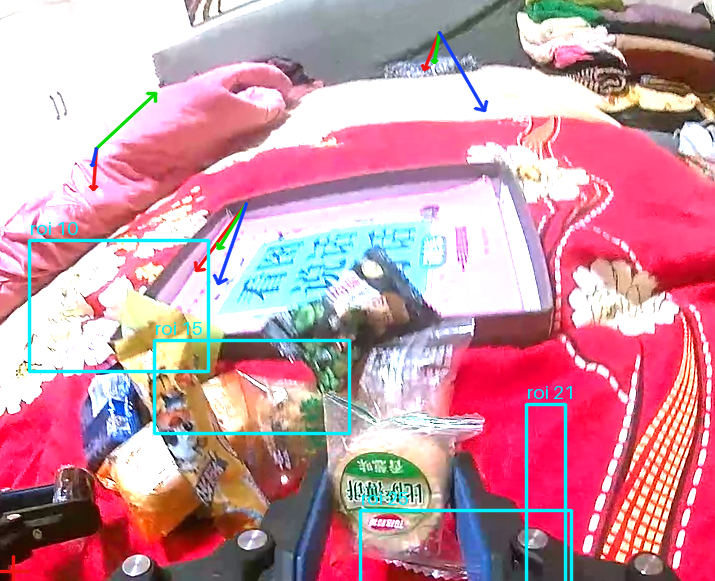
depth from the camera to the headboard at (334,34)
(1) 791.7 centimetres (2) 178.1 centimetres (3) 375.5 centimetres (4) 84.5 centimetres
(2) 178.1 centimetres
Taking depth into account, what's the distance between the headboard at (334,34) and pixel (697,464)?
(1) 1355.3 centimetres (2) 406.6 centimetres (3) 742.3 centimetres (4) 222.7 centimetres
(4) 222.7 centimetres
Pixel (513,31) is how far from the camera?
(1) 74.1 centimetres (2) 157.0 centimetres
(2) 157.0 centimetres
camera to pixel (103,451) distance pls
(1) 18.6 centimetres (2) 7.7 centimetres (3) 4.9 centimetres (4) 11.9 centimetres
(1) 18.6 centimetres
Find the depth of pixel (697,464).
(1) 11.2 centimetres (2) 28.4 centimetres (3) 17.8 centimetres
(1) 11.2 centimetres
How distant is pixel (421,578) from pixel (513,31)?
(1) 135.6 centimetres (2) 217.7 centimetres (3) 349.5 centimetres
(2) 217.7 centimetres
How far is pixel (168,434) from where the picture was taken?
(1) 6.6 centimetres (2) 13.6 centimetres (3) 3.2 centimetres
(2) 13.6 centimetres
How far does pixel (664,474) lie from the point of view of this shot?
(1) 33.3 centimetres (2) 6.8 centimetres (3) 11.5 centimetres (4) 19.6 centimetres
(3) 11.5 centimetres
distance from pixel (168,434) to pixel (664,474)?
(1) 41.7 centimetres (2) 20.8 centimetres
(2) 20.8 centimetres
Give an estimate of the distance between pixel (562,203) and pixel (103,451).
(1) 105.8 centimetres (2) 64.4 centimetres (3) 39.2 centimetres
(3) 39.2 centimetres
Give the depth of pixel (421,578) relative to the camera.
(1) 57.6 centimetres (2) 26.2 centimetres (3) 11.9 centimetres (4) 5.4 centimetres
(3) 11.9 centimetres
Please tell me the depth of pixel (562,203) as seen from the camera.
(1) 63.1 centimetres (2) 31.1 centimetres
(2) 31.1 centimetres
